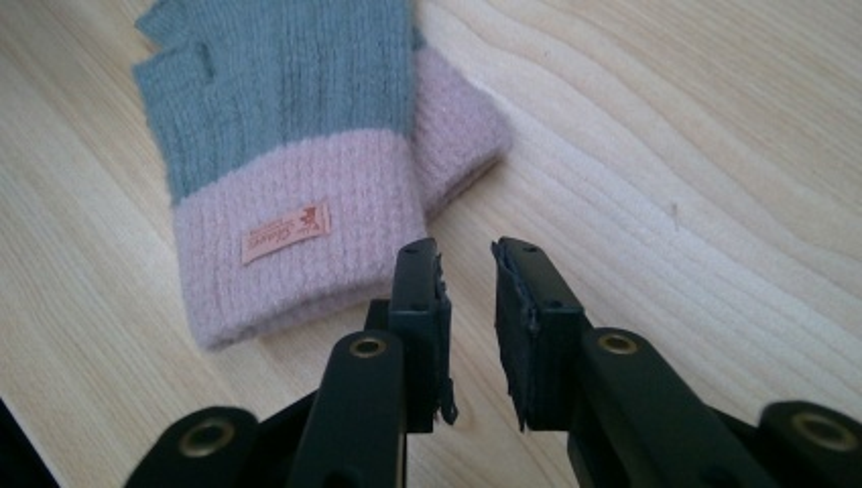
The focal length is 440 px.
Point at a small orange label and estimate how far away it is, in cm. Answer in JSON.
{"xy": [285, 232], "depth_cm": 14.5}
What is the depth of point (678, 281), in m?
0.148
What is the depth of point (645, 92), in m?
0.164
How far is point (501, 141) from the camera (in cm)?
15.0
